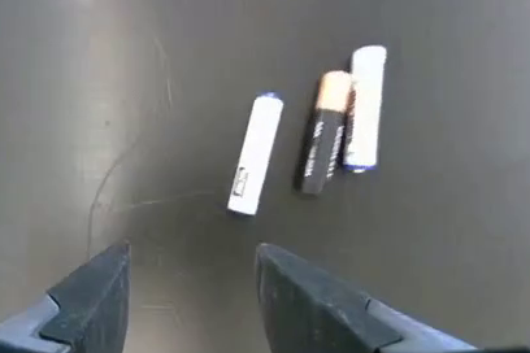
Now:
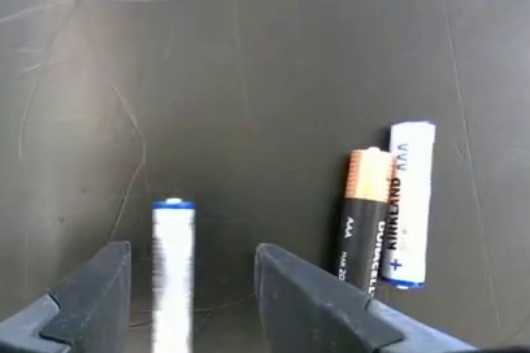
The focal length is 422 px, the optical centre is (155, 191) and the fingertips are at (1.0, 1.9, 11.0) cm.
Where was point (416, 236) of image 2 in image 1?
[367, 133]
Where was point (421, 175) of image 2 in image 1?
[374, 87]
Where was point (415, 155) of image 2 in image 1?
[369, 71]
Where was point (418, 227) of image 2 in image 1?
[369, 126]
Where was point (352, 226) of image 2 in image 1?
[320, 128]
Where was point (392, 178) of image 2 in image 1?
[351, 91]
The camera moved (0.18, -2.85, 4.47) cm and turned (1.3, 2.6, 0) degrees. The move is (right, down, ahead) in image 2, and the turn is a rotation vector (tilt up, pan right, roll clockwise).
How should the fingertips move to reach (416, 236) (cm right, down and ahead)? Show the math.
Same point in image 1: (367, 133)
Lens distortion: small
Without the rotation = (367, 133) rotated by (-1.3, -2.6, 0) degrees = (343, 144)
Disparity in y = 144 − 236 = -92 px
Pixels from centre = 144 − 191 = -47 px
Depth = (focal length × move down − pixels from centre × move ahead) ÷ disparity = (422 × (-2.85) − (-47) × 4.47) ÷ (-92) = (-1202.7 − (-210.09)) ÷ (-92) = -992.61 ÷ (-92) = 10.8 cm
Right of the camera = (x − centre x) × depth ÷ focal length = (416 − 155) × 10.8 ÷ 422 = 6.7 cm
Down from the camera = (y − centre y) × depth ÷ focal length = (236 − 191) × 10.8 ÷ 422 = 1.2 cm
From the fingertips = (right, down, depth) − fingertips = (6.7, 1.2, 10.8) − (1.0, 1.9, 11.0) = (5.7, -0.7, -0.2) cm
Would closing now pinch that exact spot? no
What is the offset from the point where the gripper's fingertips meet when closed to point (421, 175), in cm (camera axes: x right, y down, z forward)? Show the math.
Same point in image 1: (374, 87)
Lens distortion: small
Without the rotation = (374, 87) rotated by (-1.3, -2.6, 0) degrees = (349, 99)
Disparity in y = 99 − 175 = -76 px
Pixels from centre = 99 − 191 = -92 px
Depth = (focal length × move down − pixels from centre × move ahead) ÷ disparity = (422 × (-2.85) − (-92) × 4.47) ÷ (-76) = (-1202.7 − (-411.24)) ÷ (-76) = -791.46 ÷ (-76) = 10.4 cm
Right of the camera = (x − centre x) × depth ÷ focal length = (421 − 155) × 10.4 ÷ 422 = 6.6 cm
Down from the camera = (y − centre y) × depth ÷ focal length = (175 − 191) × 10.4 ÷ 422 = -0.4 cm
From the fingertips = (right, down, depth) − fingertips = (6.6, -0.4, 10.4) − (1.0, 1.9, 11.0) = (5.6, -2.3, -0.6) cm
Would closing now pinch that exact spot? no
